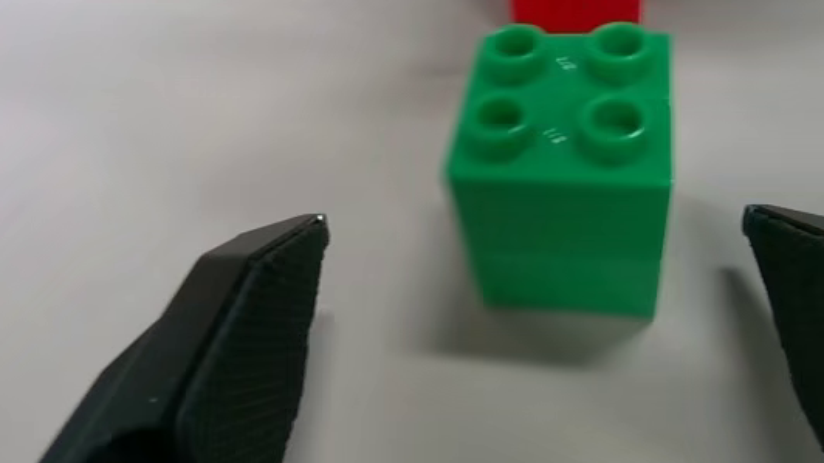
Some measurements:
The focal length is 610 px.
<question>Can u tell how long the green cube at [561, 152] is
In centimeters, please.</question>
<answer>4.5 cm</answer>
